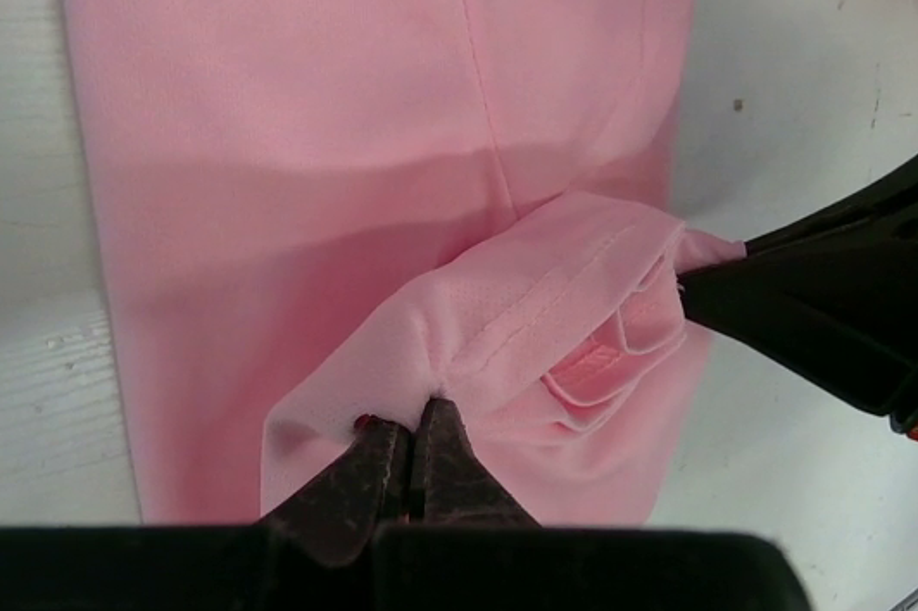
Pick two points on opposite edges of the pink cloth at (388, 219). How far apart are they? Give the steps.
Actual size ≈ 15.5 cm
Endpoints: (97, 219), (668, 219)
Apparent size = 668 - 97 = 571 px
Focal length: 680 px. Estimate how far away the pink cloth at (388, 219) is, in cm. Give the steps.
Distance = focal length × actual size / apparent size = 680 × 15.5 / 571 = 18.5 cm
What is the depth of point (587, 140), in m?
0.241
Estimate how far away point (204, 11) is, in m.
0.166
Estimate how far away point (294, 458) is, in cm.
15.9
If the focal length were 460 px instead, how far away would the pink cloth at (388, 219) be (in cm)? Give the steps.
Distance = focal length × actual size / apparent size = 460 × 15.5 / 571 = 12.5 cm
